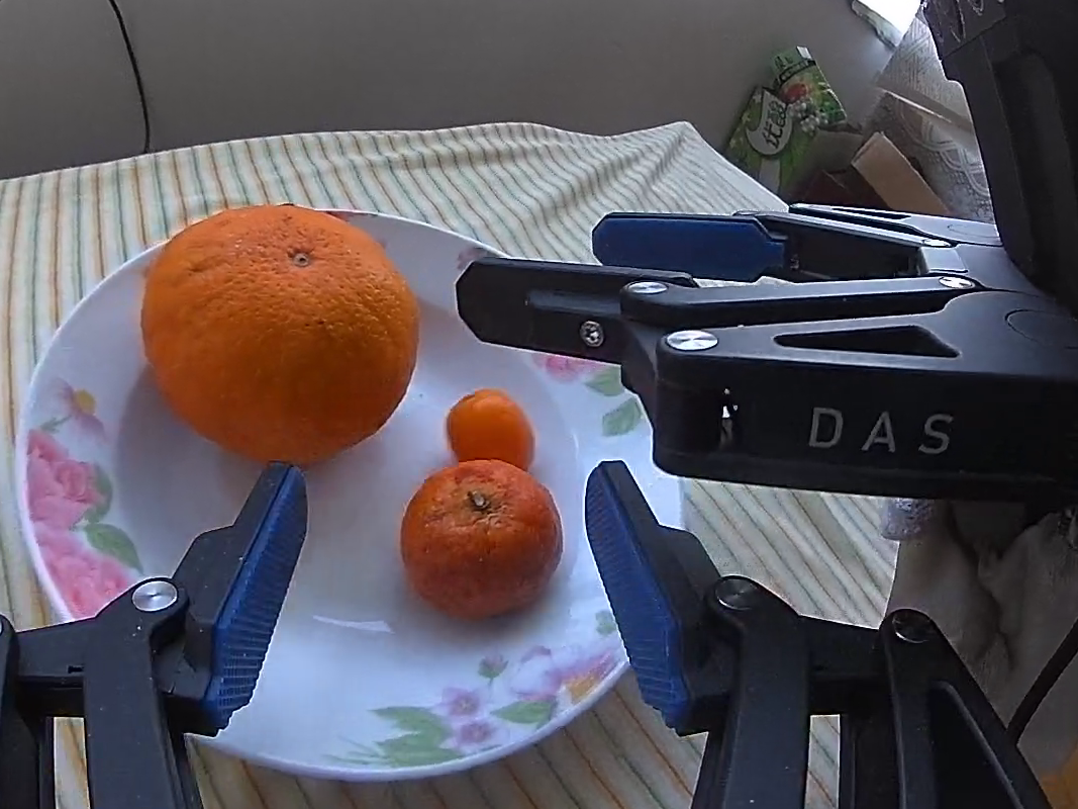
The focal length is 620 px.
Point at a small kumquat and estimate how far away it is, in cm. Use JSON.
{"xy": [492, 429], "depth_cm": 17.0}
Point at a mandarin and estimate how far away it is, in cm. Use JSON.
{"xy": [480, 537], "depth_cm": 12.9}
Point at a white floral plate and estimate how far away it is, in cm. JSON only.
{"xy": [96, 451], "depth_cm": 13.6}
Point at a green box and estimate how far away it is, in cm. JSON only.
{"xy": [788, 117], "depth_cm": 70.2}
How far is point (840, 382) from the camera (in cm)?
6.7
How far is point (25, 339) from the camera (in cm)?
17.6
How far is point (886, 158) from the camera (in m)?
0.62
